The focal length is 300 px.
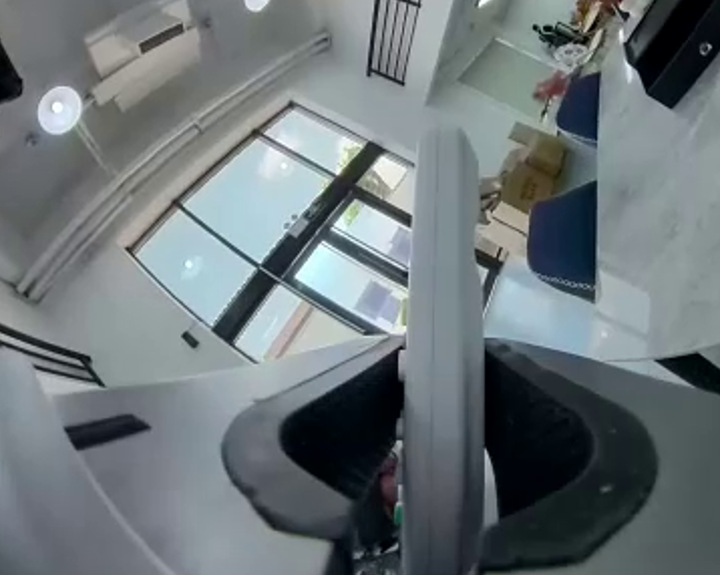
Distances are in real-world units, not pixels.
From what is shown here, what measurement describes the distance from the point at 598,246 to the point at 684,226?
21.1 centimetres

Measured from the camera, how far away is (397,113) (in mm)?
4402

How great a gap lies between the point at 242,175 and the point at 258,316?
2.08 metres

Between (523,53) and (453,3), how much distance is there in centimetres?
291.6

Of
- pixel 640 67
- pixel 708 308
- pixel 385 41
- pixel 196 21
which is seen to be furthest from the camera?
pixel 385 41

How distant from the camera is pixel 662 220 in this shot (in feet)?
0.86

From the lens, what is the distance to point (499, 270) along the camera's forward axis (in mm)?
3841

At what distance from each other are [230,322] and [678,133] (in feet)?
13.73

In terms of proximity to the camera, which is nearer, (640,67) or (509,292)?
(640,67)

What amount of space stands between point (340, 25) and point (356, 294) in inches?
179.97

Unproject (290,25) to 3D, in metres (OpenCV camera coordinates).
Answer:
(-1.624, -4.698, 4.394)

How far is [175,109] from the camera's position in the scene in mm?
3989

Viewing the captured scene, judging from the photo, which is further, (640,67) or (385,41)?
(385,41)

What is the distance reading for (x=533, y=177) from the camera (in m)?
2.99

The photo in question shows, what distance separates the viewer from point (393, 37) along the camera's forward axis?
381.5 centimetres

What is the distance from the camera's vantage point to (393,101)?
14.669 ft

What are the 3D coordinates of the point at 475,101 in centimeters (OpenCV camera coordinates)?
(199.8, -330.4, 444.6)

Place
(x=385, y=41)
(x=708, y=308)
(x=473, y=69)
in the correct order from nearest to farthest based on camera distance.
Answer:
(x=708, y=308)
(x=385, y=41)
(x=473, y=69)

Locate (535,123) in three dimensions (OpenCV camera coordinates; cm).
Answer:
(310.3, -283.6, 422.2)

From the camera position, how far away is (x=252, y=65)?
14.091 ft

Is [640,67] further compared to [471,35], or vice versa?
[471,35]

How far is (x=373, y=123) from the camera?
4.36 meters

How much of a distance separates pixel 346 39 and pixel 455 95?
7.529ft
